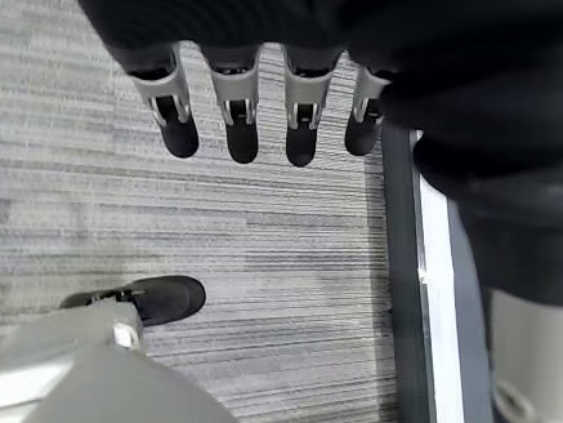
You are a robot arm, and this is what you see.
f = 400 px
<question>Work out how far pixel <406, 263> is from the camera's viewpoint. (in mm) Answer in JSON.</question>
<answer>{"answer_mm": 640}</answer>
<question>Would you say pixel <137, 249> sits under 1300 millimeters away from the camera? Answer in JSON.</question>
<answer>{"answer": true}</answer>
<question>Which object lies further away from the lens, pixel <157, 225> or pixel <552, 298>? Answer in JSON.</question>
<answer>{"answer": "pixel <157, 225>"}</answer>
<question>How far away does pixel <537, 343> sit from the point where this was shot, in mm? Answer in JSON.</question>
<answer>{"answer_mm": 69}</answer>
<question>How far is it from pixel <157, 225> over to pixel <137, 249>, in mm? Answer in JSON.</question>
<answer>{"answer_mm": 45}</answer>
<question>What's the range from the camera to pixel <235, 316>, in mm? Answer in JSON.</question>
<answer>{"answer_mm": 609}</answer>
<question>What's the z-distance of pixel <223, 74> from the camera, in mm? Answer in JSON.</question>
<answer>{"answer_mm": 151}</answer>
